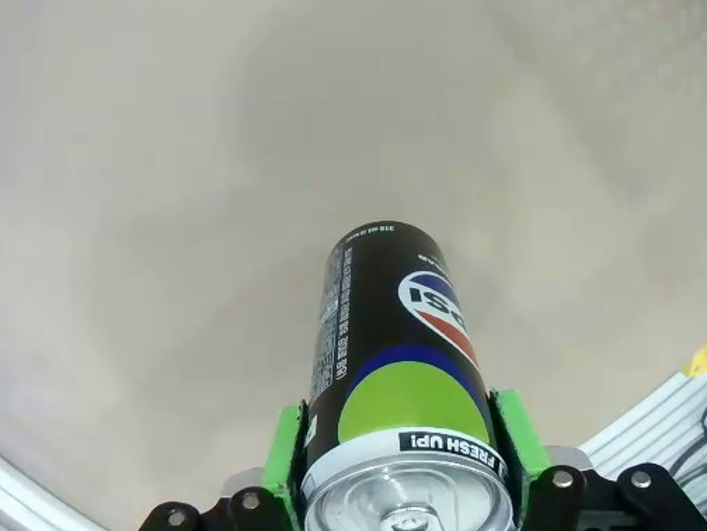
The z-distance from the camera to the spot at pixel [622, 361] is 12.4 inches.
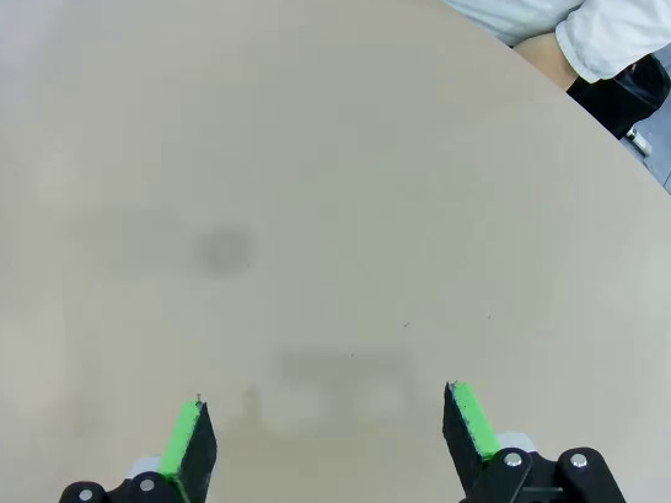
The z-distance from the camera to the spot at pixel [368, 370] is 10.3 inches.
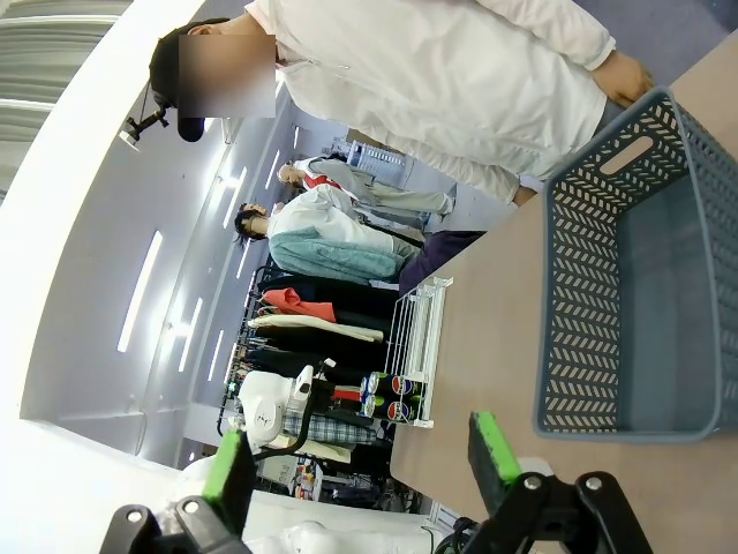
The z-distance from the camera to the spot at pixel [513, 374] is 26.2 inches.
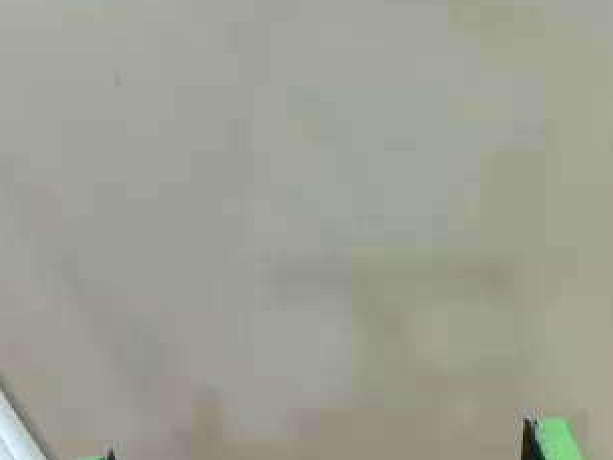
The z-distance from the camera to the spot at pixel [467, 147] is 9.8 inches.
